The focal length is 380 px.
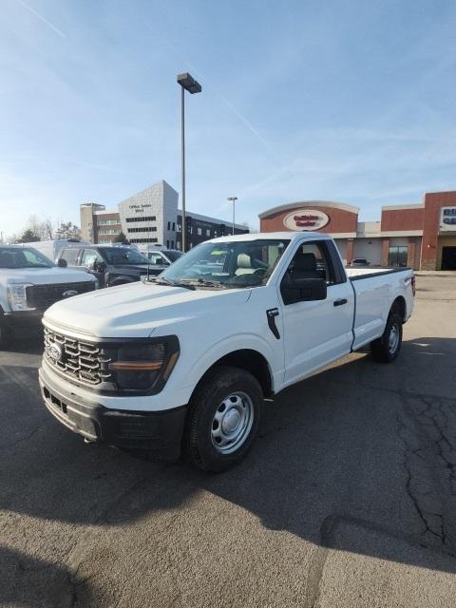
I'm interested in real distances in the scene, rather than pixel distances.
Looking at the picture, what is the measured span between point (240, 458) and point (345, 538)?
1023 millimetres

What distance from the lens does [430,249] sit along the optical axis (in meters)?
38.2

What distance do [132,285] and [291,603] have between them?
10.4 feet

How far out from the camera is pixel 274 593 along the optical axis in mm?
1997

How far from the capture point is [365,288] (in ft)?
16.9

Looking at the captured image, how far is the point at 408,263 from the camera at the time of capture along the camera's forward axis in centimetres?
3959

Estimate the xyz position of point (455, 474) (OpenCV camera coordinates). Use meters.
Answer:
(1.83, 1.37, 3.06)

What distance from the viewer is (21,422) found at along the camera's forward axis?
12.9ft

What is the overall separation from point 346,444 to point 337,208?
40.5 m

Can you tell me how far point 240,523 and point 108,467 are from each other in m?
1.24

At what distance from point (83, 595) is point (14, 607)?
32 centimetres

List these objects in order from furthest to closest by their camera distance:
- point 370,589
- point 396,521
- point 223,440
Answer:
point 223,440
point 396,521
point 370,589

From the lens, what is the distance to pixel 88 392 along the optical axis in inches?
105

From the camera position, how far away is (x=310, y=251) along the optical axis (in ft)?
14.2

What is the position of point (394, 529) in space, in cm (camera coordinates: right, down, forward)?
(108, 146, 245)

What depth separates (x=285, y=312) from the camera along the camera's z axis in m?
3.54

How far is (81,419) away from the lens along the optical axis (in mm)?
2666

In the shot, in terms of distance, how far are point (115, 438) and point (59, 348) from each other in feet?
2.96

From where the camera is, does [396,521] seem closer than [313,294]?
Yes

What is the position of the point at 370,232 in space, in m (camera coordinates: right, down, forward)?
(15.18, -7.61, 40.31)

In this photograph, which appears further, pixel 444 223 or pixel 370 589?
pixel 444 223

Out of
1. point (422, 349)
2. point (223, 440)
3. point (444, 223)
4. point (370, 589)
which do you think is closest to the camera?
point (370, 589)

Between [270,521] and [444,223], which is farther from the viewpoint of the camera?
[444,223]
